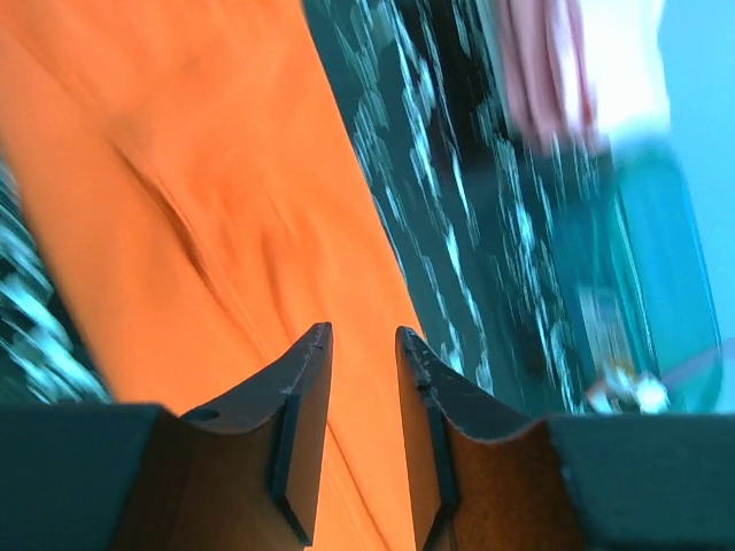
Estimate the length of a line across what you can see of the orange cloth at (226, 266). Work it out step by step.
True span ≈ 21.4 cm
Opposite edges: (78, 322), (375, 211)
Span in the image = √((375 - 78)² + (322 - 211)²) = 317 px
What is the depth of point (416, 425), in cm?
9.3
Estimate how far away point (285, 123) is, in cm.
31.3
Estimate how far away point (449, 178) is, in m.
0.42
